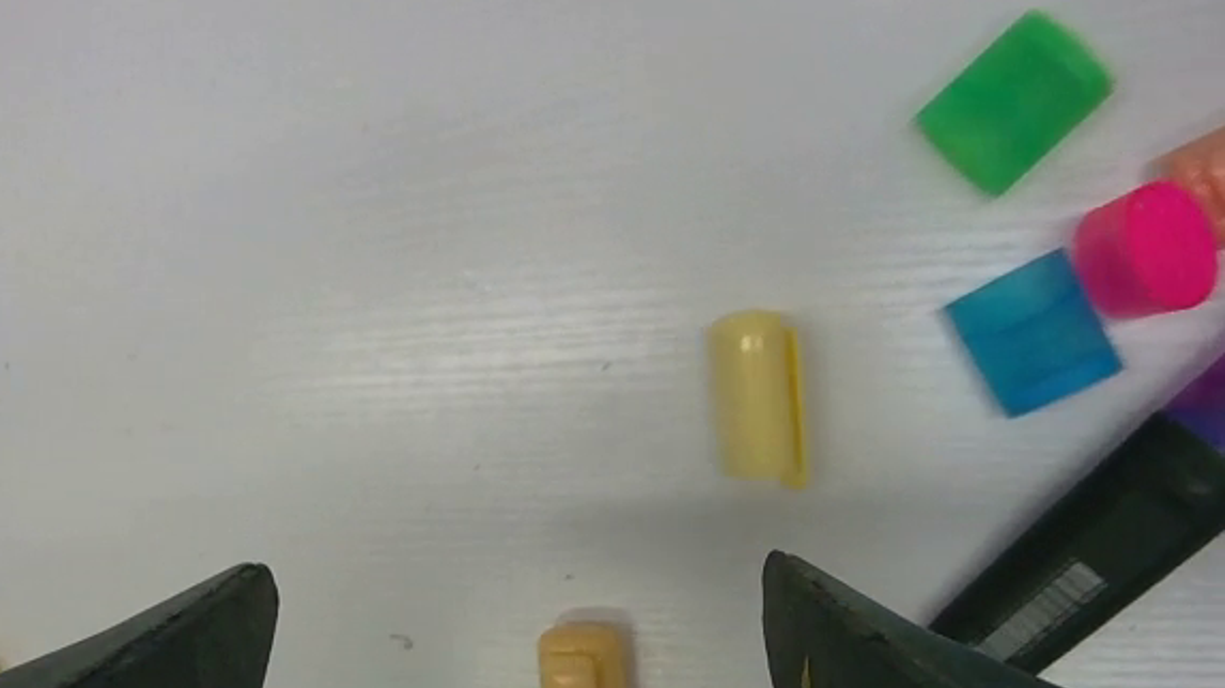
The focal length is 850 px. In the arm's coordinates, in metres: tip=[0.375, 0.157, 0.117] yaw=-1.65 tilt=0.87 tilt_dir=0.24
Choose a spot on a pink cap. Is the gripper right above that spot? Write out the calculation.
Pink cap: pixel (1146, 244)
Spot straight below the gripper: (638, 520)
Error right in the picture ~ 0.109 m
Error up in the picture ~ 0.061 m
Picture right, in the arm's axes = (cos(yaw), sin(yaw)) = (cos(-1.65), sin(-1.65)) = (-0.079, -0.997)
Picture up, in the arm's axes = (-sin(yaw), cos(yaw)) = (0.997, -0.079)
Move = error right * picture right + error up * picture up = 0.109 * (-0.079, -0.997) + 0.061 * (0.997, -0.079) = (0.052, -0.113) m
Target = tip + move = (0.375, 0.157) + (0.052, -0.113) = (0.427, 0.044) m
Distance to move = sqrt(0.052**2 + (-0.113)**2) = 0.124 m
Lined up (within 0.02 m)? 0.124 >= 0.02, so no
